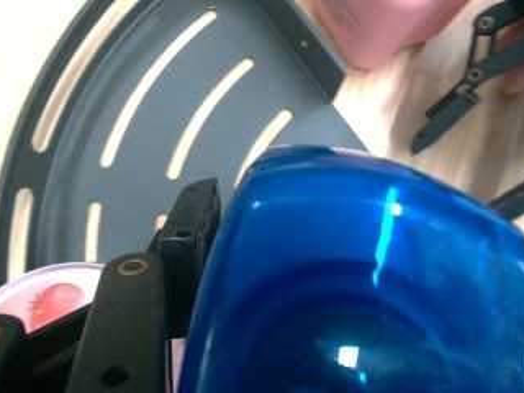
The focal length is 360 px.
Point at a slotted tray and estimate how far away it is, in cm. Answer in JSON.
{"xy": [257, 56], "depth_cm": 21.7}
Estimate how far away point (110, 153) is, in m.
0.208
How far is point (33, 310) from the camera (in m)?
0.127
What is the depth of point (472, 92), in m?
0.169
